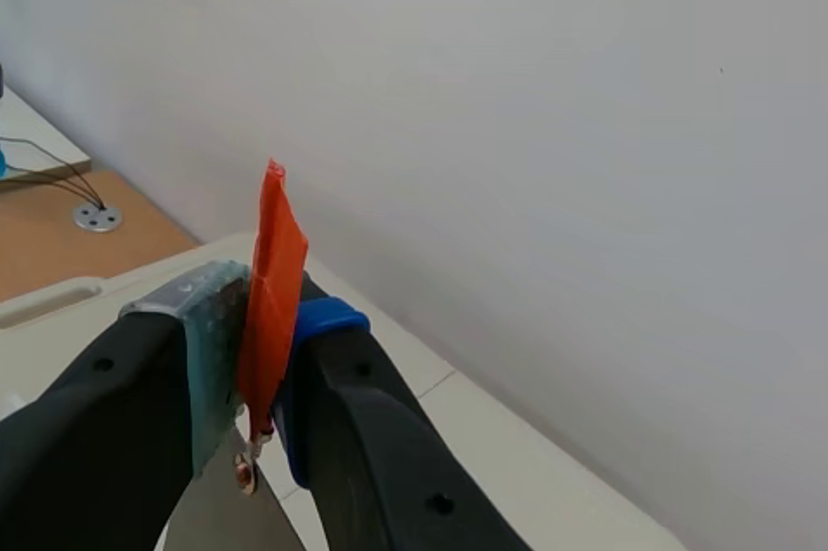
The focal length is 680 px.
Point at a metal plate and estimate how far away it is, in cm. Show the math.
Pixel: (90, 217)
Opposite edges: (73, 214), (119, 221)
Size in pixels = sqrt((119 - 73)^2 + (221 - 214)^2) = 47 px
Real size: about 7.3 cm
Depth = focal length * real size / size in pixels = 680 * 7.3 / 47 = 105.6 cm
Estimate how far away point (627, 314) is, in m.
0.675
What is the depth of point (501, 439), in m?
0.605
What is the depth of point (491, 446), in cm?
59.7
